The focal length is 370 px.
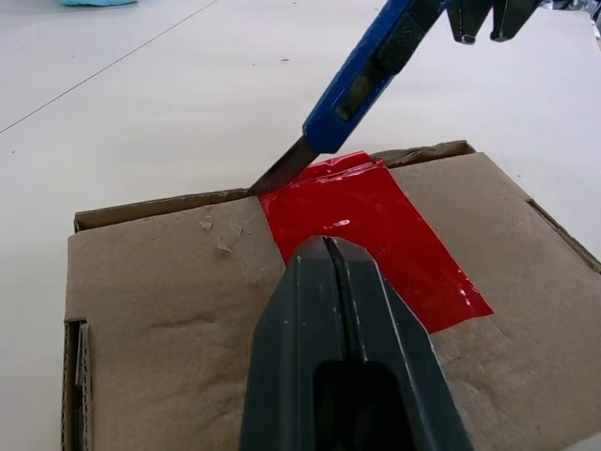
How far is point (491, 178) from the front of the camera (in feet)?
0.452

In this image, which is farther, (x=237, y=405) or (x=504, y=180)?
(x=504, y=180)

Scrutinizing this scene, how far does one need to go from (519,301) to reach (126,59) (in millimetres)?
333

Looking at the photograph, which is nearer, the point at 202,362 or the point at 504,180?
the point at 202,362

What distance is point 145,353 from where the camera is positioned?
0.085m

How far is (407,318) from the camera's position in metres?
0.065

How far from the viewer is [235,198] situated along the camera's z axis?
12.2 centimetres

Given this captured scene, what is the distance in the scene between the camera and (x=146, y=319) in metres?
0.090

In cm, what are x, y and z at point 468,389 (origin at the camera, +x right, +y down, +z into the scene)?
(3.9, 3.8, 8.5)

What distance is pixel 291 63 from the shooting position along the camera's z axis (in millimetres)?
315

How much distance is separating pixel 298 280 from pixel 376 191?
0.063 metres

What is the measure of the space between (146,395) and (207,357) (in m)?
0.015

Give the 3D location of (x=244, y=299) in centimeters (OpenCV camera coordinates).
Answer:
(-1.4, 1.9, 9.5)

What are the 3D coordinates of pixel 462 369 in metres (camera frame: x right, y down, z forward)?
(0.039, 0.034, 0.088)

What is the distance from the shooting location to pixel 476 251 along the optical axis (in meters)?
0.113

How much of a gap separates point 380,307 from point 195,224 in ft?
0.214

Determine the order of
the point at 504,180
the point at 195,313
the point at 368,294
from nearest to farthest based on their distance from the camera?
the point at 368,294
the point at 195,313
the point at 504,180

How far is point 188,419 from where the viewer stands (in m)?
0.076

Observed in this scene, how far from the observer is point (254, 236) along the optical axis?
0.109m

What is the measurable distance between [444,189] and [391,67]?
0.048 metres

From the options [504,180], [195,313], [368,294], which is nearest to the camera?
[368,294]

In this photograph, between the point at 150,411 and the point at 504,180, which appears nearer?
the point at 150,411

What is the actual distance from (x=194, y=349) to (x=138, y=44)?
1.083ft
